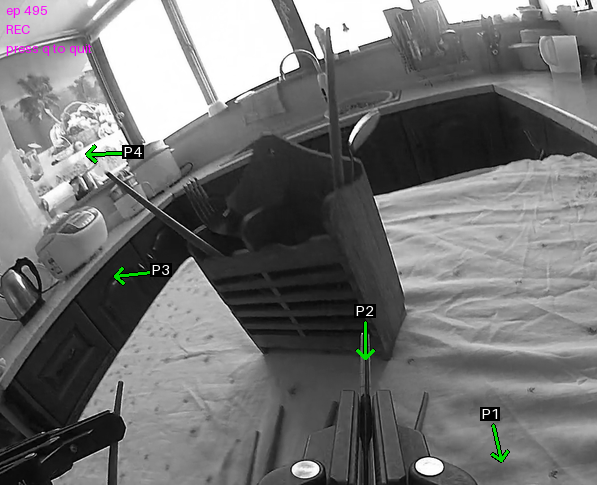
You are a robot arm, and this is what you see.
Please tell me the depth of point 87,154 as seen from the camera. 191.5 centimeters.
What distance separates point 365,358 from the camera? 13.2 centimeters.
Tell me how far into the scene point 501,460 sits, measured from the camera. 14.6 centimeters.
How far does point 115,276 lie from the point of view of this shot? 121.6 centimeters.
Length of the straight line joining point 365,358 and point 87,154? 236.8 centimeters.
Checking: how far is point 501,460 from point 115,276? 135.3 centimeters.
